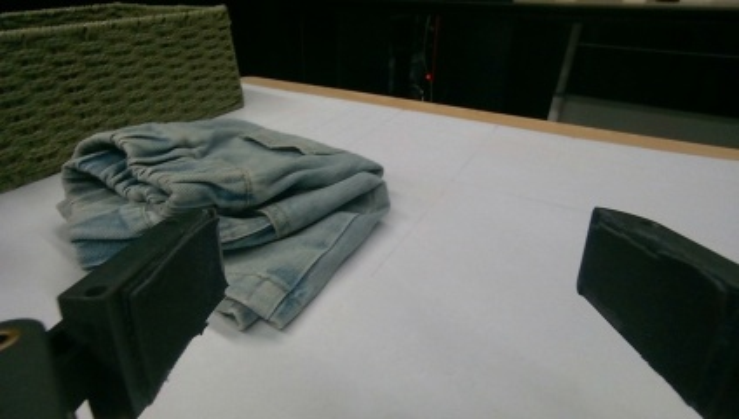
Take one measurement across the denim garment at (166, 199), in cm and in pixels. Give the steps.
Actual span ≈ 19.4 cm
Edges: (63, 166), (345, 256)
Span in the image = √((345 − 63)² + (256 − 166)²) = 296 px
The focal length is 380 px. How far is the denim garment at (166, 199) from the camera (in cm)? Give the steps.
Depth = focal length × actual span ÷ span in the image = 380 × 19.4 ÷ 296 = 24.9 cm
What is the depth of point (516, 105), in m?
1.551
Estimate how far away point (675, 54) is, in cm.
124.5
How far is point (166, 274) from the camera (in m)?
0.068
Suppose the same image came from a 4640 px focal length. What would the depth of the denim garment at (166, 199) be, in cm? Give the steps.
Depth = focal length × actual span ÷ span in the image = 4640 × 19.4 ÷ 296 = 304.1 cm
